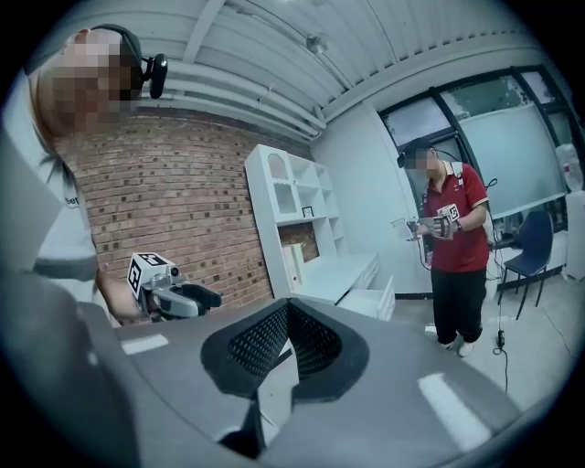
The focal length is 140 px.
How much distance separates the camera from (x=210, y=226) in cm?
94.2

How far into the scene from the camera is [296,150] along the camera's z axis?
1.798 meters

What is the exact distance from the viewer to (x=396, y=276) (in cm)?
145.0

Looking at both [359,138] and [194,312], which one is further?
[359,138]

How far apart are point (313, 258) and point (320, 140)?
1.768 metres

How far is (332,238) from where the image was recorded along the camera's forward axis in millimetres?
1428

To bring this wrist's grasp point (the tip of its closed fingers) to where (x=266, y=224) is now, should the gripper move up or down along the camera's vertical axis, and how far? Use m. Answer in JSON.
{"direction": "up", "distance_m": 0.108}

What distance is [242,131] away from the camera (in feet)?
4.108

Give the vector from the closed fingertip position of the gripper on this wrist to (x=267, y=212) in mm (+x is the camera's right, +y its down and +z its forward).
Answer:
(-170, -194, 890)

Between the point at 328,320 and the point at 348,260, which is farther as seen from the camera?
the point at 348,260

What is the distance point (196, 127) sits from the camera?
920mm

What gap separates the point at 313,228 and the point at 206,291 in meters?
1.417

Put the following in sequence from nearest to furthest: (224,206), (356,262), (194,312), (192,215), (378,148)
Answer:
(194,312) → (192,215) → (224,206) → (356,262) → (378,148)

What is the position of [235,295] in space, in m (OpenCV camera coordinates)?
(-0.433, 0.494, 0.968)

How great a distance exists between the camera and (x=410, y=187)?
48.95 inches

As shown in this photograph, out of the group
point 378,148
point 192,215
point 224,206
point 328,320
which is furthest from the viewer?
point 378,148

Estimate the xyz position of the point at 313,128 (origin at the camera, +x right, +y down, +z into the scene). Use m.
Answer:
(0.301, -1.442, 1.653)

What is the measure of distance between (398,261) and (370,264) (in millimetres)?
649

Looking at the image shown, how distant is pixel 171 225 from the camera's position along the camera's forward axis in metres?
0.756

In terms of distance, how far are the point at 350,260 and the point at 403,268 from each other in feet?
2.552

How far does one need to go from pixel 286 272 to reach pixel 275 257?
14.4 centimetres

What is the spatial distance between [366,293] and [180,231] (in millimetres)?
1354

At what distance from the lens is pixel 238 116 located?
1.206 metres

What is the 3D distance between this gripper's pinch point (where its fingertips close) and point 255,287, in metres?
1.110

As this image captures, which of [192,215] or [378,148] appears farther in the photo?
[378,148]

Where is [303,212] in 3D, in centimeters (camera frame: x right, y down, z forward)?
(13.4, -20.8, 147.5)

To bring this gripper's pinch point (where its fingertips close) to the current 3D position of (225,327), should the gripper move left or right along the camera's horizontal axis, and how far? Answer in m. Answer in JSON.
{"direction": "left", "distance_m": 0.028}
